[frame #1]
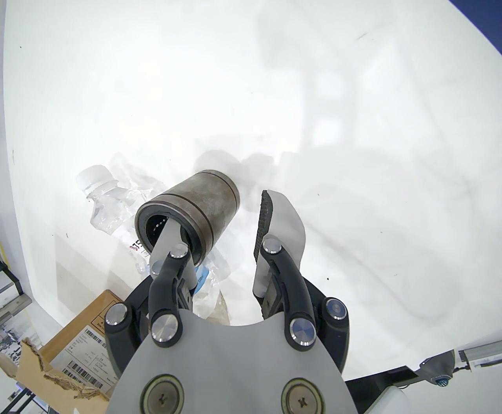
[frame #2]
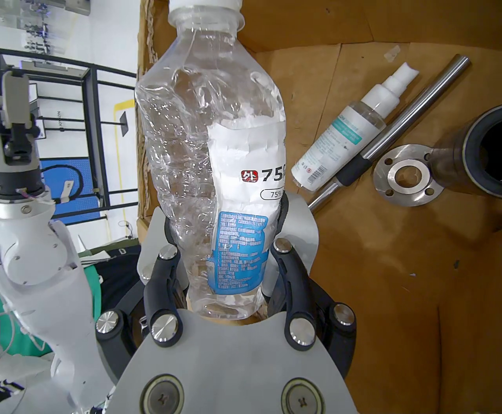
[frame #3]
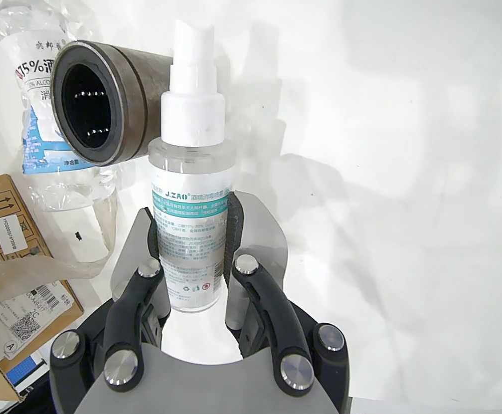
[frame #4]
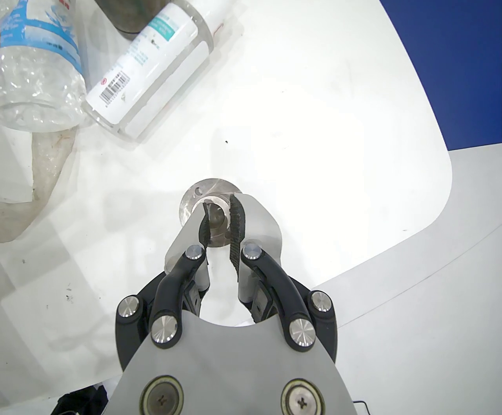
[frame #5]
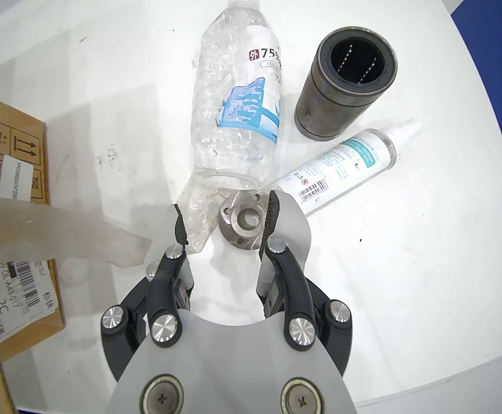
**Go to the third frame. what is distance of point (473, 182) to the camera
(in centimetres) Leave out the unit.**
11.6

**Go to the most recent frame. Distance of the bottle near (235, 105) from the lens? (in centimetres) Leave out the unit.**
13.2

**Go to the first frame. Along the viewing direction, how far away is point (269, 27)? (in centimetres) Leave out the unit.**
11.2

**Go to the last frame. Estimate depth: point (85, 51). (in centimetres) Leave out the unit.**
21.3

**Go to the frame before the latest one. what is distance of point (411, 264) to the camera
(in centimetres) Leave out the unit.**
86.8

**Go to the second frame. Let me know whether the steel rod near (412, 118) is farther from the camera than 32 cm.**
no

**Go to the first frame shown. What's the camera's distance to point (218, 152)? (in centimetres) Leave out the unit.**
15.6

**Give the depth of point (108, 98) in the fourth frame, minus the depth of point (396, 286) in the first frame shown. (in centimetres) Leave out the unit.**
-3.9

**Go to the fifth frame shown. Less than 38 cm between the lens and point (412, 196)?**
yes

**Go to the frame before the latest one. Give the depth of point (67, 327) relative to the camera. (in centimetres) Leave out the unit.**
16.3

